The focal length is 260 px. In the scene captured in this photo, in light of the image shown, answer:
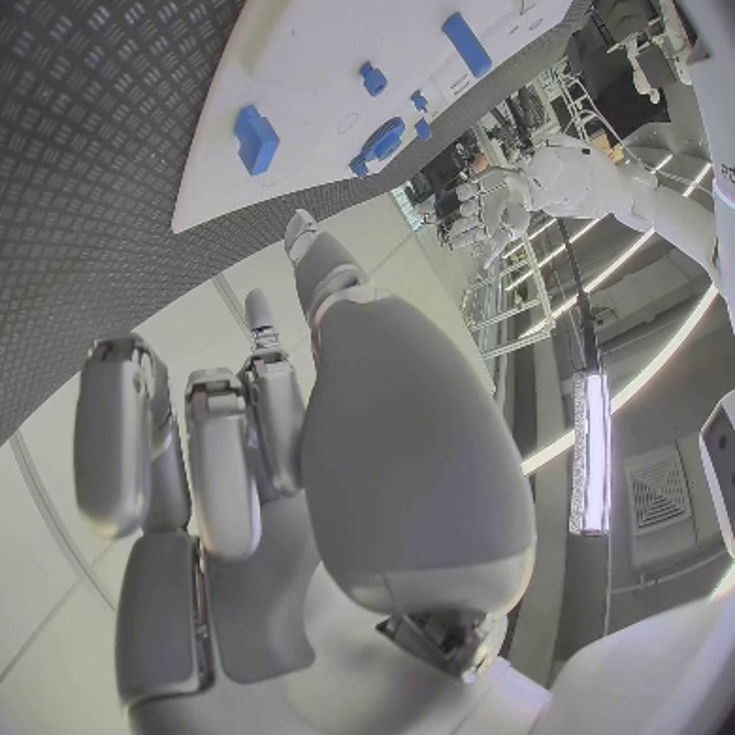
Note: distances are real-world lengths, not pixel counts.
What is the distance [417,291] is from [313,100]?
1.34m

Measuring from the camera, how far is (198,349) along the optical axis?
0.91 m

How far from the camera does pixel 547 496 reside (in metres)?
1.93

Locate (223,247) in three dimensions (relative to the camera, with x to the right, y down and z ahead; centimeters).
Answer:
(-15.8, -10.5, 23.8)

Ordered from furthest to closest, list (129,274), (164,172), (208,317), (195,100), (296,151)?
(208,317), (296,151), (129,274), (164,172), (195,100)

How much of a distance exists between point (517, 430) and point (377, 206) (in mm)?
2470

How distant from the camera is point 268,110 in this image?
10.8cm

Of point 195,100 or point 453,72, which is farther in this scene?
point 453,72

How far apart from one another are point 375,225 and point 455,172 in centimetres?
94.1

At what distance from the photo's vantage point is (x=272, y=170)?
172 mm

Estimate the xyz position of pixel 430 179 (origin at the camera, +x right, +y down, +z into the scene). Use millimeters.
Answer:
(528, -1162, 1768)

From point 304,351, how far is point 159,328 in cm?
62.5

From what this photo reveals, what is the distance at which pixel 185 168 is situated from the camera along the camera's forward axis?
0.10 m

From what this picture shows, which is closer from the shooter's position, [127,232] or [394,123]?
[127,232]

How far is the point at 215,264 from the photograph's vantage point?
10.17 inches

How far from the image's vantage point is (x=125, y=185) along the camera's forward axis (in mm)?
77

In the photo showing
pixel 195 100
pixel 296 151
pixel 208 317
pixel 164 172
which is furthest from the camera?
pixel 208 317

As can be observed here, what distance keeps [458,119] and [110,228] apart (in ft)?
2.01

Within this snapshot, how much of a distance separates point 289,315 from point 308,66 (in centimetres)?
106.3

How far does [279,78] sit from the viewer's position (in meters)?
0.08

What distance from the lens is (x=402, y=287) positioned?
137.8cm

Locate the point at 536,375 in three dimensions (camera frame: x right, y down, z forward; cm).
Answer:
(215.4, 12.1, 290.4)

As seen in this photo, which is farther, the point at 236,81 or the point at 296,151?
the point at 296,151
